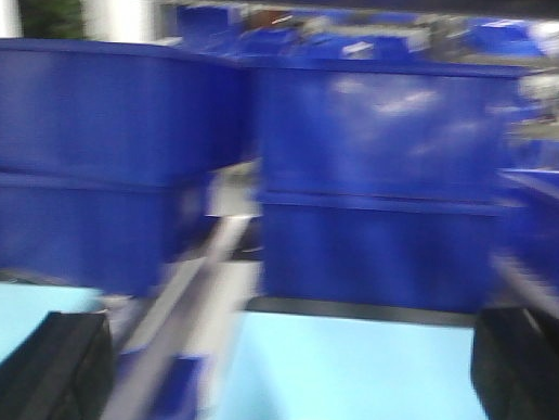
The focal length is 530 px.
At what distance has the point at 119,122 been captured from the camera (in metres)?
0.67

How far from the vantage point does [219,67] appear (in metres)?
0.84

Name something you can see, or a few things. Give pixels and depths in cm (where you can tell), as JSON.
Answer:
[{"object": "metal divider rail", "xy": [183, 322]}, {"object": "light cyan bin", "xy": [361, 399], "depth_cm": 47.4}]

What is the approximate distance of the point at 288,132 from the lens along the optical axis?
681 millimetres

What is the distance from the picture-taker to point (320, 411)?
481 mm

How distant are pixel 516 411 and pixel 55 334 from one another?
87mm

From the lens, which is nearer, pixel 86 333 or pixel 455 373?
pixel 86 333

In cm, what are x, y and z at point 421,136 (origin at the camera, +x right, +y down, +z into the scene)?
(17.9, -9.3, 67.1)

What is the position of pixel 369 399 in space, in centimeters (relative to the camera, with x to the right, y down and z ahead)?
(7.9, 16.6, 47.4)

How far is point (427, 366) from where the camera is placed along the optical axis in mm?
459

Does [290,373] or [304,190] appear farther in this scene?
[304,190]

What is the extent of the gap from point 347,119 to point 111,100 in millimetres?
294

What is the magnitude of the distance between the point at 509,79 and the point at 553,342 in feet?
2.01

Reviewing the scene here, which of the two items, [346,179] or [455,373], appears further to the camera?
[346,179]

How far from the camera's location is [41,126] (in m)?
0.69

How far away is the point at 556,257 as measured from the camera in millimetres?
864

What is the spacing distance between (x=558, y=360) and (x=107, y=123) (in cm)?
65.4

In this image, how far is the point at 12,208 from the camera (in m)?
0.73
